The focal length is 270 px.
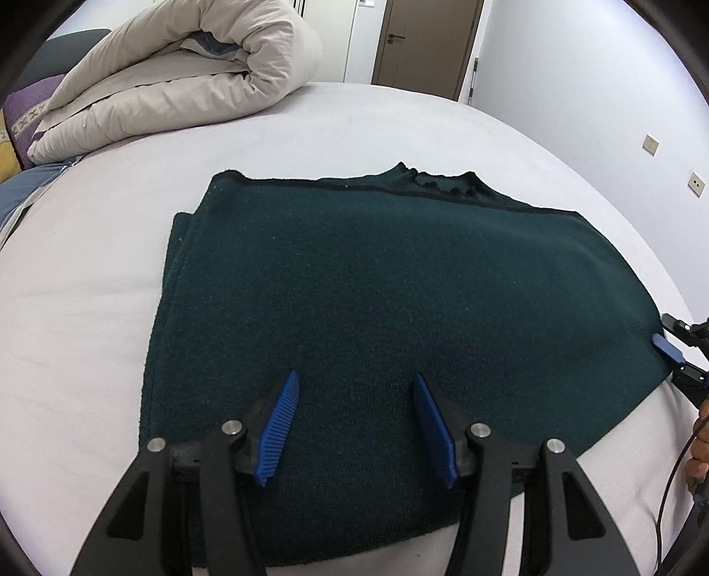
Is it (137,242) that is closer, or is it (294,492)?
(294,492)

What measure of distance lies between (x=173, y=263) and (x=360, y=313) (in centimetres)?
12.1

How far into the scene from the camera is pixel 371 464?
9.5 centimetres

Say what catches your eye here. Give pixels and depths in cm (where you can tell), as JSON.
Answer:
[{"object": "folded duvet", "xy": [177, 88]}, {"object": "dark green sweater", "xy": [398, 301], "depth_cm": 14.2}]

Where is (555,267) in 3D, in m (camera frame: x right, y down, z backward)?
(0.176, -0.032, -0.187)

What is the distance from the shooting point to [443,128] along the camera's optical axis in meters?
0.514

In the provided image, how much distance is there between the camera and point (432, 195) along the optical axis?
0.244 m

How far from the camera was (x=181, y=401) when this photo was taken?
0.095 m

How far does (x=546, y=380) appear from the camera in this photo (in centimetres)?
12.1

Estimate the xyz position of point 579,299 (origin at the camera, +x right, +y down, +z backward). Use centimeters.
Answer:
(18.9, -0.4, -16.8)

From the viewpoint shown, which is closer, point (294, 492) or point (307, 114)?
point (294, 492)

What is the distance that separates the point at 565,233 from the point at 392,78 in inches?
101.08

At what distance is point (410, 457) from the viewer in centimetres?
9.8

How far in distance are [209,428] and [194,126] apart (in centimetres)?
58.9

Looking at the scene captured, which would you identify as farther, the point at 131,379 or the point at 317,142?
the point at 317,142

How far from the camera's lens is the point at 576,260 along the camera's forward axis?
0.205 metres

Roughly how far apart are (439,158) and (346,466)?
1.373 feet

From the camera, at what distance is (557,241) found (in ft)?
0.724
